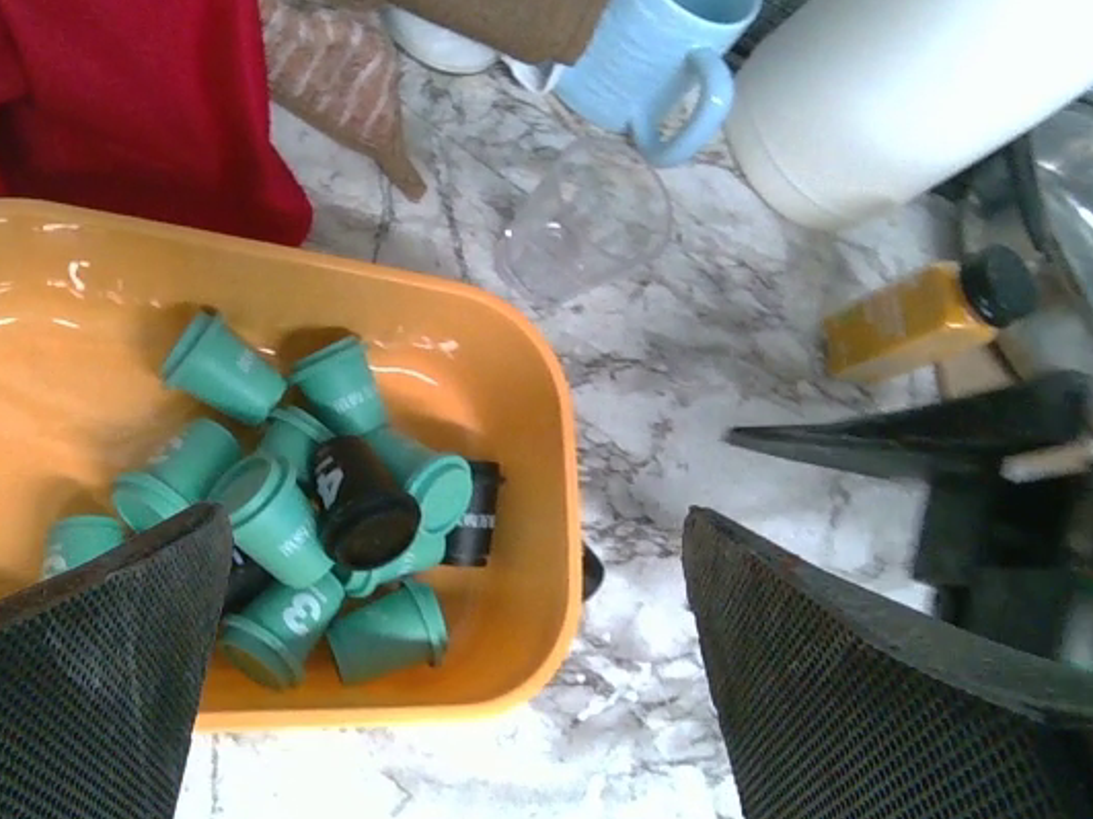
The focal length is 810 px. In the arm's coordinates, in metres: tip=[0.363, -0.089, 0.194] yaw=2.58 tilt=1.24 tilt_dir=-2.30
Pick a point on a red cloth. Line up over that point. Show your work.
Red cloth: at (62, 64)
Spot straight below the gripper: (256, 606)
Offset right in the image ≈ -0.088 m
Offset up in the image ≈ 0.180 m
Image right, in the arm's axes = (cos(yaw), sin(yaw)) = (cos(2.58), sin(2.58)) = (-0.846, 0.533)
Image up, in the arm's axes = (-sin(yaw), cos(yaw)) = (-0.533, -0.846)
Move = offset right × image right + offset up × image up = -0.088 × (-0.846, 0.533) + 0.180 × (-0.533, -0.846) = (-0.021, -0.199) m
Target = tip + move = (0.363, -0.089) + (-0.021, -0.199) = (0.342, -0.288) m
Distance to move = √((-0.021)² + (-0.199)²) = 0.200 m
Lined up before moving (within 0.02 m)? 0.200 ≥ 0.02, so no
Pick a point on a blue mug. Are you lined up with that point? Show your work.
Blue mug: at (660, 31)
Spot straight below the gripper: (256, 606)
Offset right in the image ≈ 0.164 m
Offset up in the image ≈ 0.278 m
Image right, in the arm's axes = (cos(yaw), sin(yaw)) = (cos(2.58), sin(2.58)) = (-0.846, 0.533)
Image up, in the arm's axes = (-sin(yaw), cos(yaw)) = (-0.533, -0.846)
Move = offset right × image right + offset up × image up = 0.164 × (-0.846, 0.533) + 0.278 × (-0.533, -0.846) = (-0.287, -0.148) m
Target = tip + move = (0.363, -0.089) + (-0.287, -0.148) = (0.076, -0.237) m
Distance to move = √((-0.287)² + (-0.148)²) = 0.323 m
Lined up (within 0.02 m)? 0.323 ≥ 0.02, so no
